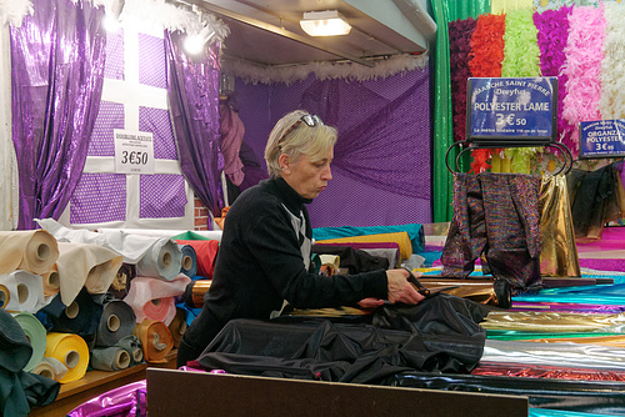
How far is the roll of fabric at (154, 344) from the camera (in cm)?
374.8
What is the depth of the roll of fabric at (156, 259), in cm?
377.3
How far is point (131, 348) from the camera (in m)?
3.591
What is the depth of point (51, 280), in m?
3.150
